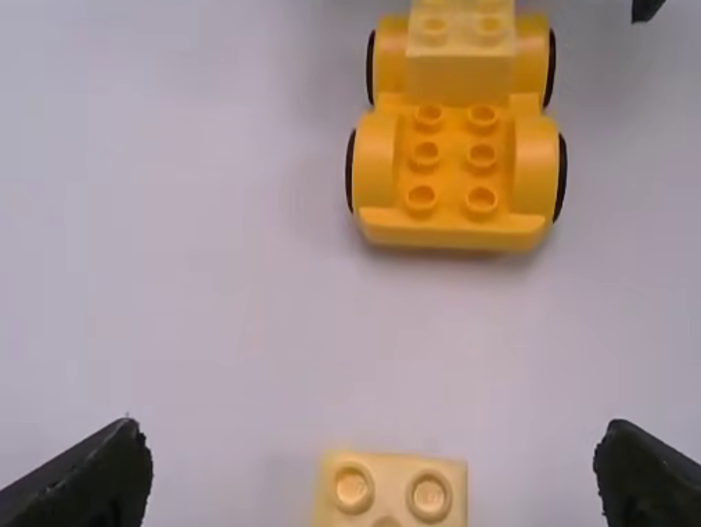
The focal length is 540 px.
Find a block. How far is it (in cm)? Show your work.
Position in the image: (391, 512)
Endpoints: (315, 517), (466, 517)
Size in pixels = 466 - 315 = 151 px
Real size ≈ 3.1 cm
Depth = focal length * real size / size in pixels = 540 * 3.1 / 151 = 11.1 cm
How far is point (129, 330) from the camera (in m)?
0.162
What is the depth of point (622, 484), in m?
0.085
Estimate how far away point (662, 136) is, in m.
0.182
